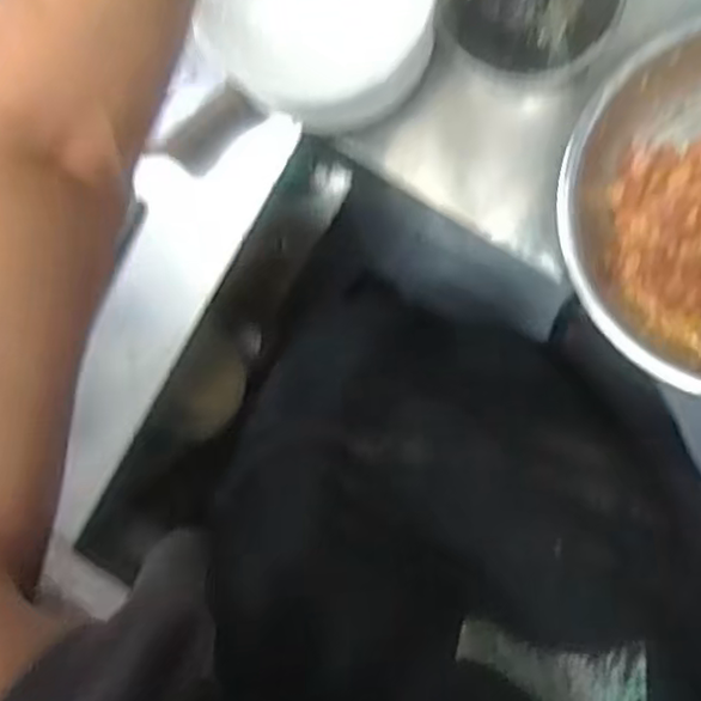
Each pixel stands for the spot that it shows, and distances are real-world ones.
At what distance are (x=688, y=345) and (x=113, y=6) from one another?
54.9cm

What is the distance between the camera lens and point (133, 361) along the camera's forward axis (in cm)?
78.7

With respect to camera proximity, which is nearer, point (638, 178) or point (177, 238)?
point (638, 178)

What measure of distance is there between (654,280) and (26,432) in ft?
1.949

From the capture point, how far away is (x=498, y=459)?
1.376 ft

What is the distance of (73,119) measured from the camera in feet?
1.110

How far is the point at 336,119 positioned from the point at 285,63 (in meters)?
0.095

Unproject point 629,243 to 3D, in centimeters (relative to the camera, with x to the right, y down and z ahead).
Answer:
(25.3, -9.9, 69.4)

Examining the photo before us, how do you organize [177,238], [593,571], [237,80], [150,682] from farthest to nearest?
[177,238], [237,80], [593,571], [150,682]

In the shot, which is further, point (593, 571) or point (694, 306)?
point (694, 306)

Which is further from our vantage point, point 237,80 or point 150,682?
point 237,80

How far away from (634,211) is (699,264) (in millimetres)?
73

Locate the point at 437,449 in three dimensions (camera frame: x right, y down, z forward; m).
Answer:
(0.046, 0.050, 0.418)

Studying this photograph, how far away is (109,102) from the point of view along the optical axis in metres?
0.348

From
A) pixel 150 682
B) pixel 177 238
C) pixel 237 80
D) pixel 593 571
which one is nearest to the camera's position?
pixel 150 682

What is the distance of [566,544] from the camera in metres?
0.355

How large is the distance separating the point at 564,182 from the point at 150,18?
1.301 ft

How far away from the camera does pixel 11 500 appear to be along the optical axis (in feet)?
0.747

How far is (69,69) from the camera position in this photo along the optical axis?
1.098 ft

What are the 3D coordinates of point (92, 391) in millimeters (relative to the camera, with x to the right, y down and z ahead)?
(-244, 36, 761)

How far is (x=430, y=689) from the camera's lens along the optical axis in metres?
0.255

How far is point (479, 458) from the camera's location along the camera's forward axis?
1.366 feet

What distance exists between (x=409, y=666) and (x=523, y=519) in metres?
0.127
